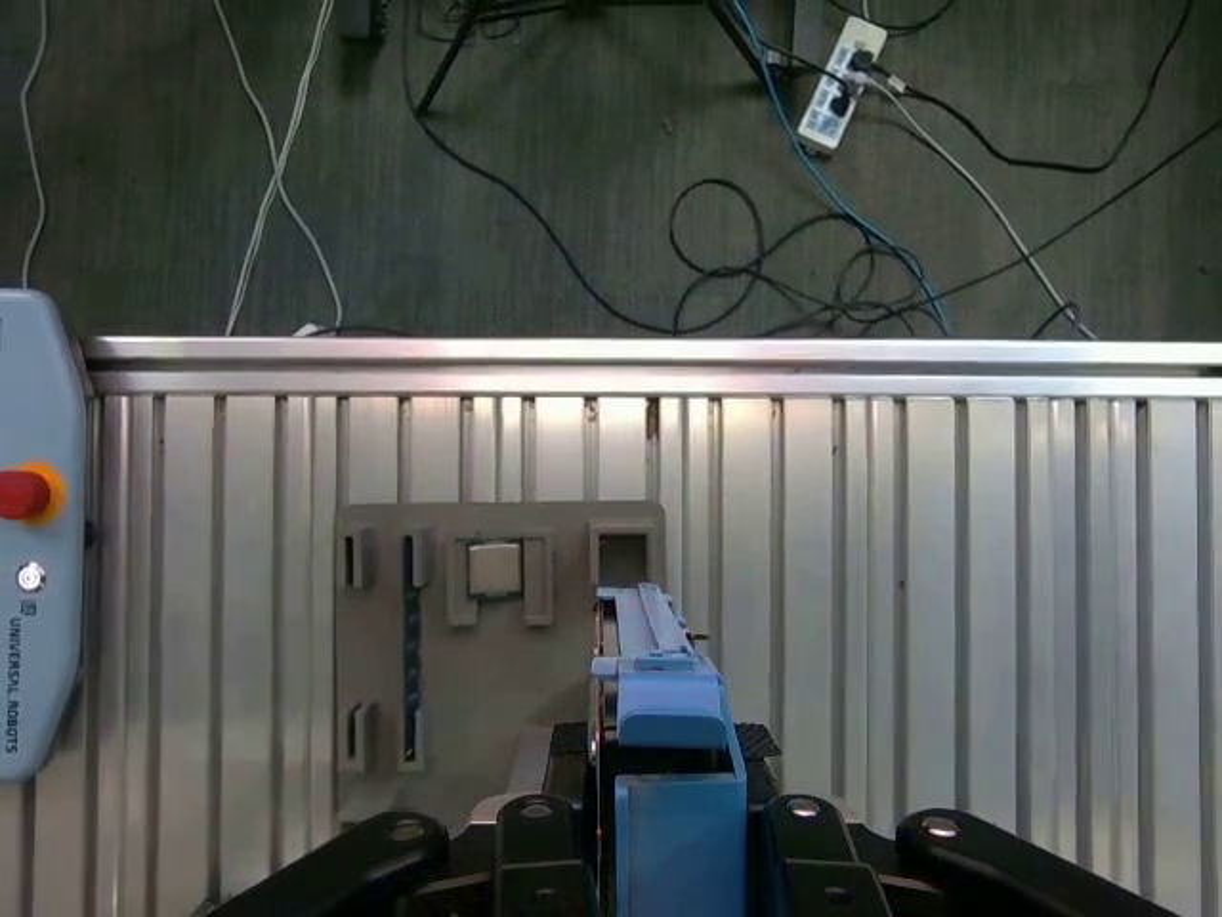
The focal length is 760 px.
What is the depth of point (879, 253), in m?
1.348
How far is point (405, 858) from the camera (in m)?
0.098
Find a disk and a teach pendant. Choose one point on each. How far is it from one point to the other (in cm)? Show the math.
Disk: at (659, 736), depth ≈ 12.6 cm
Teach pendant: at (29, 554), depth ≈ 44.9 cm
Offset in the image plane ≈ 35.4 cm
Depth offset = 44.9 − 12.6 = 32.3 cm
Total distance = √(offset in the image plane² + depth offset²) = √(35.4² + 32.3²) = 47.9 cm
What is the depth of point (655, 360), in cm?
48.9
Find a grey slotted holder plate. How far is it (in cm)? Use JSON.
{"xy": [501, 684], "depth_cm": 47.4}
